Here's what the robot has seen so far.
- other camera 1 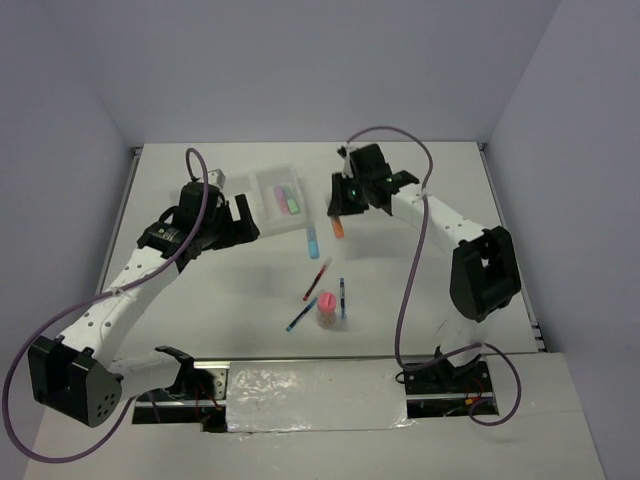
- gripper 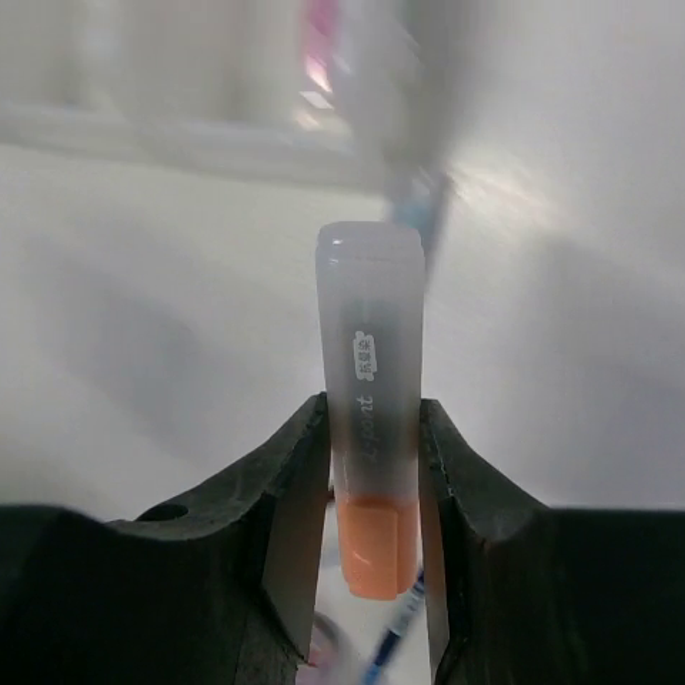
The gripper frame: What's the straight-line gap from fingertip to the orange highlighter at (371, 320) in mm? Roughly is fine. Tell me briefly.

Approximately 35 millimeters.

